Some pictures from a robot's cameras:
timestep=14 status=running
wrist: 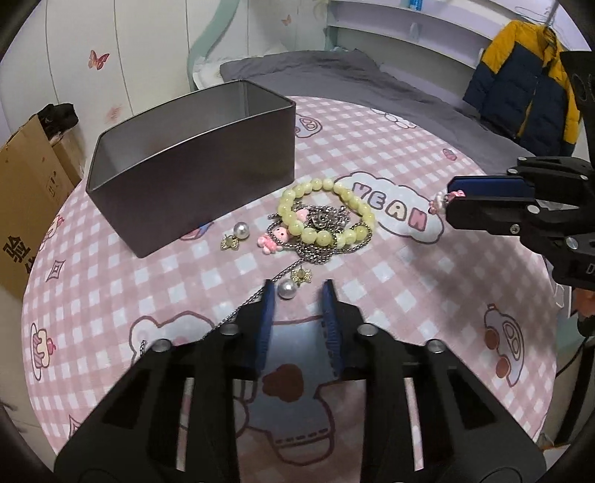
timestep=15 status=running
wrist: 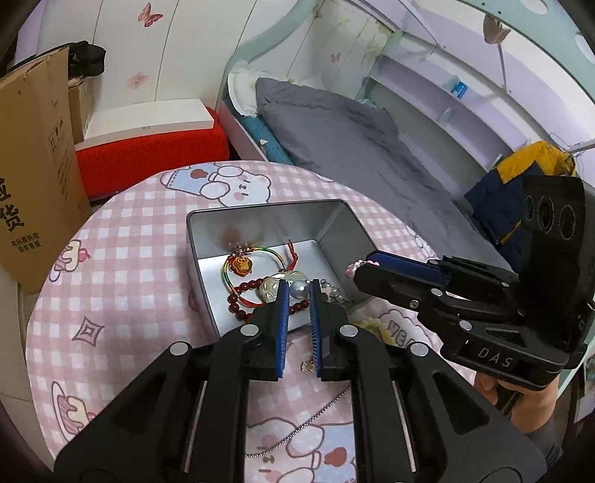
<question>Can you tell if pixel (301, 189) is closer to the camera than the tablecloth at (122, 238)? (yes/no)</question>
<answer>No.</answer>
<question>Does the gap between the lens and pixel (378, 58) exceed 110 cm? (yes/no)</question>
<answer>Yes.</answer>
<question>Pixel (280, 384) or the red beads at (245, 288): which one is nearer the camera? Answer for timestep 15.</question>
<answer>Pixel (280, 384).</answer>
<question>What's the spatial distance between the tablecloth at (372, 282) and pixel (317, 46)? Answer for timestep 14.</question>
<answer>193.7 cm.</answer>
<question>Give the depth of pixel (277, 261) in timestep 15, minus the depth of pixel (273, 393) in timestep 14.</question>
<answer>12.8 cm.</answer>
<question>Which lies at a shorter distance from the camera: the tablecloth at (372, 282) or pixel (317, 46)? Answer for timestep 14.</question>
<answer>The tablecloth at (372, 282).</answer>
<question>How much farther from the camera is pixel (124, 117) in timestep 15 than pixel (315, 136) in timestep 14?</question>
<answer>50.5 cm.</answer>
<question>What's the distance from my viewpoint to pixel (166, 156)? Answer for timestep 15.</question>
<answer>87.7 cm.</answer>
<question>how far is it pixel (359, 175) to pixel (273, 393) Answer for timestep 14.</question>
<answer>17.8 cm.</answer>
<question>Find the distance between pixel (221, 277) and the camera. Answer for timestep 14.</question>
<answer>13.2 cm.</answer>
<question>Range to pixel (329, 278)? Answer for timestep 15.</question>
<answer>23.2 cm.</answer>
